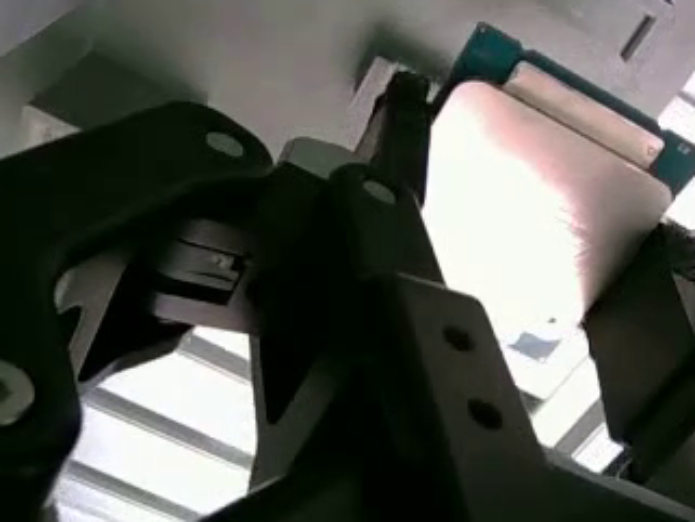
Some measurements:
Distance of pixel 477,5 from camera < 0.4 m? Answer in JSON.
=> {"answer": true}
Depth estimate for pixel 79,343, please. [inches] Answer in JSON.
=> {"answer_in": 3.7}
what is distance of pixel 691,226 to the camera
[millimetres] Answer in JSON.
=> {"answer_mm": 250}
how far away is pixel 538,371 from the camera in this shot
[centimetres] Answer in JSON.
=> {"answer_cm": 28.7}
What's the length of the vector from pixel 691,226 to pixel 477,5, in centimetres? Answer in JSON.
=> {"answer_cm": 9.6}
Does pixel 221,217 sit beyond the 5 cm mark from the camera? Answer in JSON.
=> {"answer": true}
